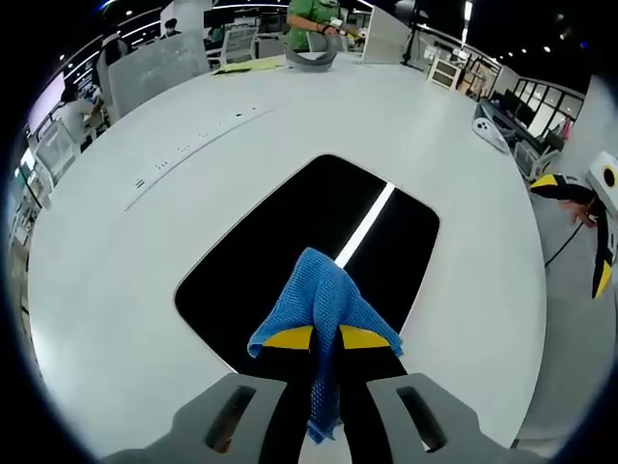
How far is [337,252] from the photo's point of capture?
0.544 ft

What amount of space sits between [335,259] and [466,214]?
199 mm

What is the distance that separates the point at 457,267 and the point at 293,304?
0.172 metres

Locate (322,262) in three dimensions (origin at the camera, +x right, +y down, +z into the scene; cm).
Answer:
(0.2, 1.6, 12.9)

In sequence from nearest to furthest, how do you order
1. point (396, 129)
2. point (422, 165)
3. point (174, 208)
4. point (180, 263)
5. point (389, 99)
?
point (180, 263)
point (174, 208)
point (422, 165)
point (396, 129)
point (389, 99)

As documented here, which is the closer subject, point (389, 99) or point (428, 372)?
point (428, 372)

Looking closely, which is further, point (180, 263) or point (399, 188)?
point (399, 188)

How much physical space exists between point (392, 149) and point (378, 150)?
28 millimetres

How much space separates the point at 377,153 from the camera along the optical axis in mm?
260

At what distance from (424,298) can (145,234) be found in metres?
0.290

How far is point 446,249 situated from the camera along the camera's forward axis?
0.617 ft

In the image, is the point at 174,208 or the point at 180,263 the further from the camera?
the point at 174,208

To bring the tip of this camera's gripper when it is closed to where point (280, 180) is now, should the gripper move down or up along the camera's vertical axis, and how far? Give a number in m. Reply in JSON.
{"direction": "up", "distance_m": 0.111}

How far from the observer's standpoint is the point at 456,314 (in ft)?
0.499

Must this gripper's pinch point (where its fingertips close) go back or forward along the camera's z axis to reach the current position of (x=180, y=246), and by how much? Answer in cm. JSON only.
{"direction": "forward", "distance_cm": 3.5}

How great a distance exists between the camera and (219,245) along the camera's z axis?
0.521ft

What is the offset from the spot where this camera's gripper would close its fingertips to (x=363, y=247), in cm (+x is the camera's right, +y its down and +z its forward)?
(4.0, -4.1, 4.6)

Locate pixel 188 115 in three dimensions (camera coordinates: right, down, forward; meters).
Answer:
(-0.273, -0.253, 0.306)

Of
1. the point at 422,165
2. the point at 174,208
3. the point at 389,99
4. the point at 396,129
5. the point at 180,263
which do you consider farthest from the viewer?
the point at 389,99

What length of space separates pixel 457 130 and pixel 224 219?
1.814ft

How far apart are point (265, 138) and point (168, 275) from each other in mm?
213

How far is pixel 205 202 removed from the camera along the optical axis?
0.187 meters

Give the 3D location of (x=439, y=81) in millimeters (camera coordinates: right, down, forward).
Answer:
(743, -954, 818)

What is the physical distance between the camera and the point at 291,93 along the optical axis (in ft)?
1.197

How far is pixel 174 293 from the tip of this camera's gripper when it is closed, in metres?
0.117

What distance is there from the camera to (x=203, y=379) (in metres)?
0.109

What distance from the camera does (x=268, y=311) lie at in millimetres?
135
